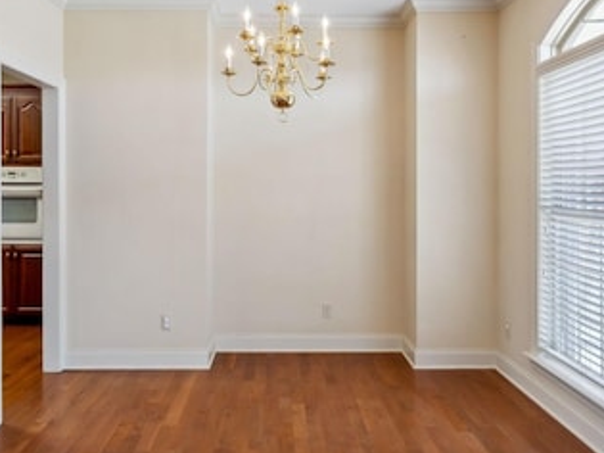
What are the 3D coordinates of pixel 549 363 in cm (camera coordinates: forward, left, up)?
(401, -160, -89)

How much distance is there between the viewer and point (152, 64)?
4.74 metres

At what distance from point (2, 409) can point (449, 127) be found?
3840 mm

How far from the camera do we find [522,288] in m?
4.45

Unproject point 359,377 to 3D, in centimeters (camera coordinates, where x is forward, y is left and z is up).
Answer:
(470, -44, -116)

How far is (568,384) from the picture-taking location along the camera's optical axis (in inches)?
145

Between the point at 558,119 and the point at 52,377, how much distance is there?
13.4 ft

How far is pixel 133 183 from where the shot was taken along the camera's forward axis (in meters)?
4.76

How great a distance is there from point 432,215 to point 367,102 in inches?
46.4

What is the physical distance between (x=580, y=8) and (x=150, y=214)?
11.0 ft

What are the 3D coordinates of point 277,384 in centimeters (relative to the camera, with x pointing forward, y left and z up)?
(448, 19, -116)

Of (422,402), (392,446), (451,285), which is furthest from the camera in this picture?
(451,285)

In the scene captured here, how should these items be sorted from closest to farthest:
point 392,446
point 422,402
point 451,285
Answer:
point 392,446 → point 422,402 → point 451,285

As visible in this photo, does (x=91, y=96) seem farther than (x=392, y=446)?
Yes

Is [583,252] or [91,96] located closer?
[583,252]

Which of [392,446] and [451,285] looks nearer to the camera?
[392,446]

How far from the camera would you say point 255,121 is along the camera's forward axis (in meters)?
5.23

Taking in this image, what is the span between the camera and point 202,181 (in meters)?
4.77

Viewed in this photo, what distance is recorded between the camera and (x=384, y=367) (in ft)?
16.3

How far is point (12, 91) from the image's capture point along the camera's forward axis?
20.0ft

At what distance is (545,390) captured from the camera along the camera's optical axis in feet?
13.3

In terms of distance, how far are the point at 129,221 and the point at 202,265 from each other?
68 cm

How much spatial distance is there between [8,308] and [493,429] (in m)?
5.05
